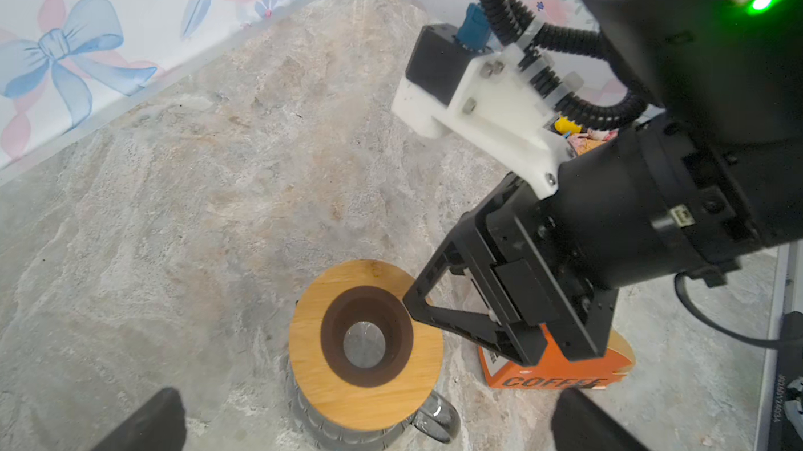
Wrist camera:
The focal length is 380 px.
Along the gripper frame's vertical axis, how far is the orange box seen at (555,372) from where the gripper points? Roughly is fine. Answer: down 18 centimeters
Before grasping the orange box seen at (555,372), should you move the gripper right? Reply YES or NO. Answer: YES
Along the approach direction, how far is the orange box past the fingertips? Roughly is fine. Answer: 15 centimeters
